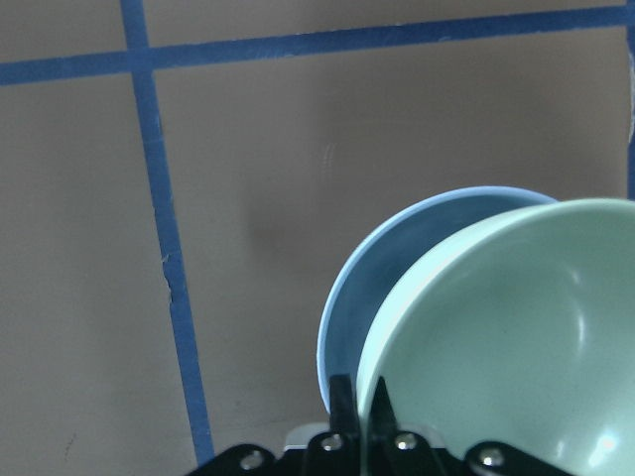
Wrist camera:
The distance between the lens and the point at <553, 134> is 23 centimetres.
The distance between the lens and the point at <506, 40> is 22 centimetres.
The distance between the lens and the point at <143, 447> is 24 centimetres.
